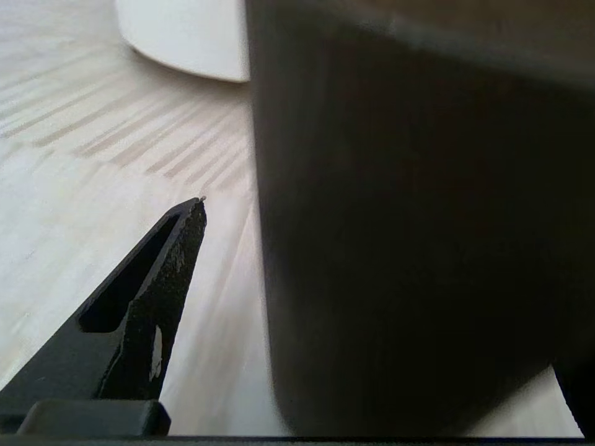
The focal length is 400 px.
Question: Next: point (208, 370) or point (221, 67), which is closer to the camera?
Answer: point (208, 370)

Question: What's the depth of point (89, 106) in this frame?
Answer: 26.8 cm

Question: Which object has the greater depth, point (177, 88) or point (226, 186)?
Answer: point (177, 88)

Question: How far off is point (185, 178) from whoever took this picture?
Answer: 21.6 cm

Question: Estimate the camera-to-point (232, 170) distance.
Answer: 22.5 cm

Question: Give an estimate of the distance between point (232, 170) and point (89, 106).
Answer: 11.7 cm

